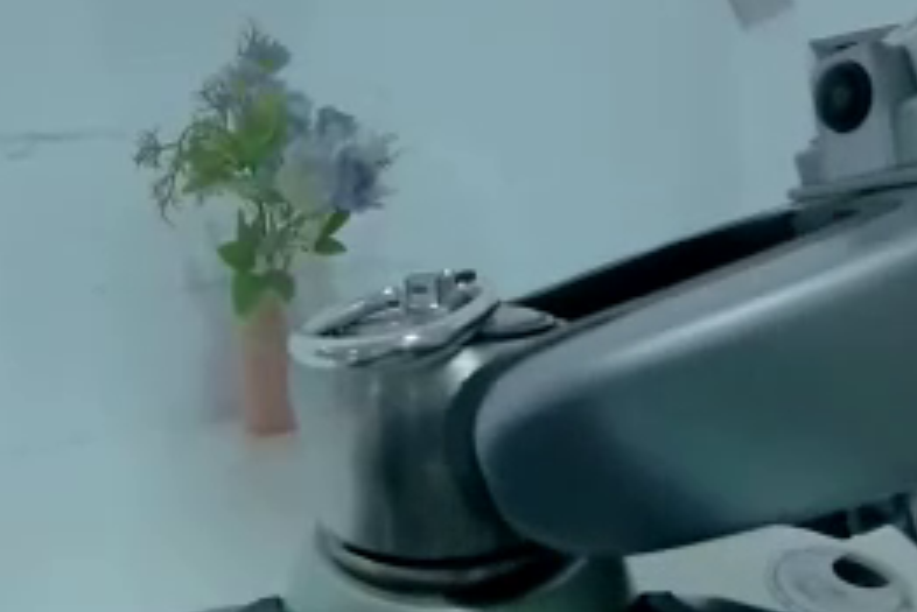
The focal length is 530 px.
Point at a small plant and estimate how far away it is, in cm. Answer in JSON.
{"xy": [306, 169], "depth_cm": 30.8}
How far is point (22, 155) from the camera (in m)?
0.39
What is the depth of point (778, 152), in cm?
116.1
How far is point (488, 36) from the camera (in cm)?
67.2
